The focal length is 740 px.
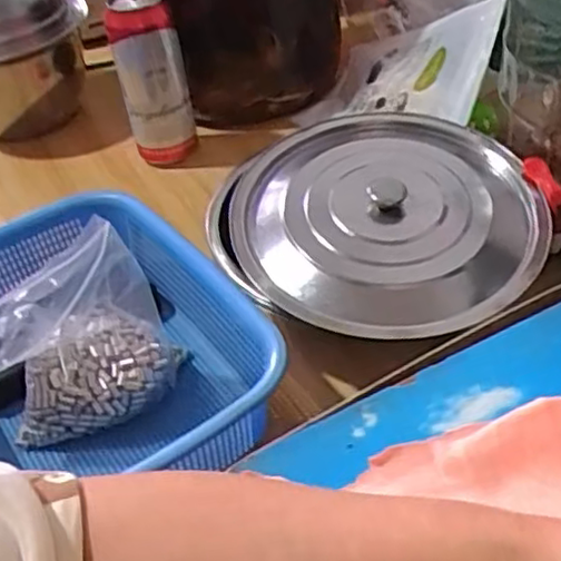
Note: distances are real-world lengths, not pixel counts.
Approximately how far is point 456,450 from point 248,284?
0.631ft

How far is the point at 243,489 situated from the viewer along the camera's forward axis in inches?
12.42

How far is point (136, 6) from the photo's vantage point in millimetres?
697

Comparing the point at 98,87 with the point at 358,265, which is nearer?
the point at 358,265

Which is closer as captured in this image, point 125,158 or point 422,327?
point 422,327

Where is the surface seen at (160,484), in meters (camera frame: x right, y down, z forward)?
(-0.052, 0.089, 0.323)

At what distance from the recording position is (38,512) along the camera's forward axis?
0.302 m

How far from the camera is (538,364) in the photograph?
43.2cm

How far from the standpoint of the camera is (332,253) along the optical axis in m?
0.513

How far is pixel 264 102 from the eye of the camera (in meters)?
0.816

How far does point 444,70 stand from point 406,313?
288 millimetres

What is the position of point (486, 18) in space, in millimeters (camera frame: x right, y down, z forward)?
(177, -224, 639)

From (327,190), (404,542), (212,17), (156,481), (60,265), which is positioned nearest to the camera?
(404,542)

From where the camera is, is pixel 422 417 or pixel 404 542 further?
pixel 422 417

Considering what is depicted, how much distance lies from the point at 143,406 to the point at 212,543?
0.222 meters

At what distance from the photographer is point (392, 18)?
0.823 metres

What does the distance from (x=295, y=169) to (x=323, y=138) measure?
0.114 ft

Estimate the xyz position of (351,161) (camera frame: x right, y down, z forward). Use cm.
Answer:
(5.4, -9.1, 57.2)

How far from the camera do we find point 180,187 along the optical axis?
773 mm

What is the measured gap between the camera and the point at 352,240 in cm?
51.0

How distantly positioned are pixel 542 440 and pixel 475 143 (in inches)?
11.40

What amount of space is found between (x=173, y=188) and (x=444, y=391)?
0.443m

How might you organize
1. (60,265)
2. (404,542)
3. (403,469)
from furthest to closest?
(60,265) > (403,469) > (404,542)
